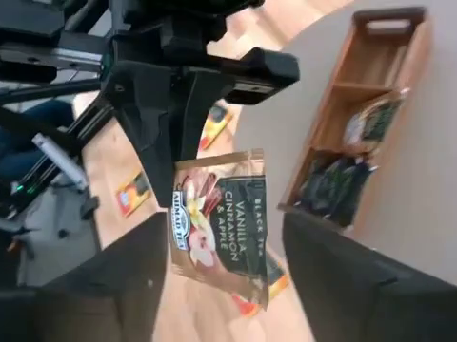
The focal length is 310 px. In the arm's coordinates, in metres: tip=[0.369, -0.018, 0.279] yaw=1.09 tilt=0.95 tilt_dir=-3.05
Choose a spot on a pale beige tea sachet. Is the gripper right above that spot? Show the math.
Pale beige tea sachet: pixel (216, 228)
Where the gripper would land: (255, 234)
Gap right in the image ≈ -0.022 m
Gap up in the image ≈ 0.006 m
Image right, in the arm's axes = (cos(yaw), sin(yaw)) = (cos(1.09), sin(1.09)) = (0.462, 0.887)
Image up, in the arm's axes = (-sin(yaw), cos(yaw)) = (-0.887, 0.462)
Move = gap right × image right + gap up × image up = -0.022 × (0.462, 0.887) + 0.006 × (-0.887, 0.462) = (-0.015, -0.017) m
Goal = tip + move = (0.369, -0.018) + (-0.015, -0.017) = (0.354, -0.035) m
Distance to move = √((-0.015)² + (-0.017)²) = 0.023 m
Lined up (within 0.02 m)? 0.023 ≥ 0.02, so no
